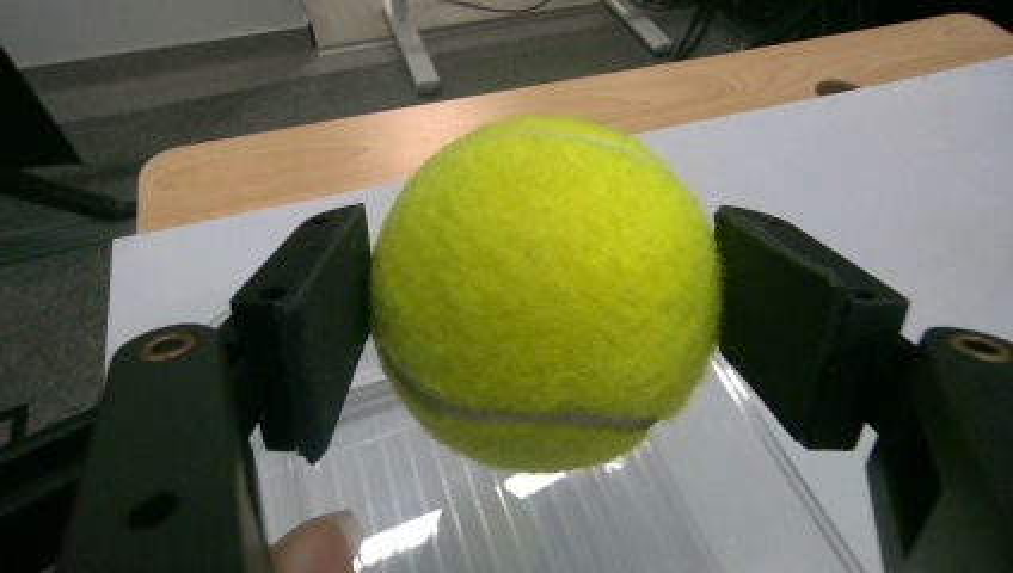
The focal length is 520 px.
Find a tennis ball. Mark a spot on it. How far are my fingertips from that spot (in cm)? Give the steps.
Where the fingertips would meet: pixel (529, 264), depth: about 10.8 cm
Tennis ball: pixel (545, 292), depth: about 6.6 cm
Forward = object depth - fingertip depth = 6.6 - 10.8 = -4.2 cm
Right of the fingertips: about 0.0 cm
Down from the fingertips: about 0.5 cm
Total distance = sqrt(forward^2 + right^2 + down^2) = sqrt((-4.2)^2 + 0.0^2 + 0.5^2) = 4.2 cm
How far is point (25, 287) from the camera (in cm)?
110.3
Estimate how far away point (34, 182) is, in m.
1.062
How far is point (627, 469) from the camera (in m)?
0.221
